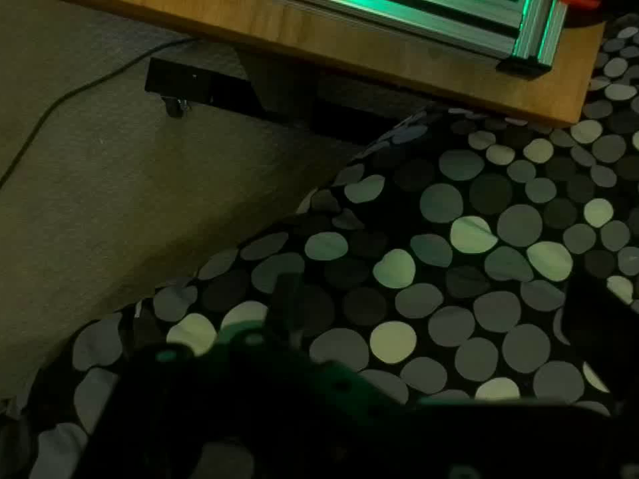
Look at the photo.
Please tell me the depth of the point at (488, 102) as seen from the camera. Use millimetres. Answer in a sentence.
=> The range from the camera to the point at (488, 102) is 468 mm.
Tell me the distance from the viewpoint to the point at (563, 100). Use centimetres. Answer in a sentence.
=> From where the picture was taken, the point at (563, 100) is about 46.1 cm away.
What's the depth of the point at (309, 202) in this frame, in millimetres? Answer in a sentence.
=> In camera coordinates, the point at (309, 202) has a depth of 567 mm.
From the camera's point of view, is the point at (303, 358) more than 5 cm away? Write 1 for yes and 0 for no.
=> 1
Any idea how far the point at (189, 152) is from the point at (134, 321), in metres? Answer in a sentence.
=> Taking depth into account, the point at (189, 152) and the point at (134, 321) are 0.721 m apart.
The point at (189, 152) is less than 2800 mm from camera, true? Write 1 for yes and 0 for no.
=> 1
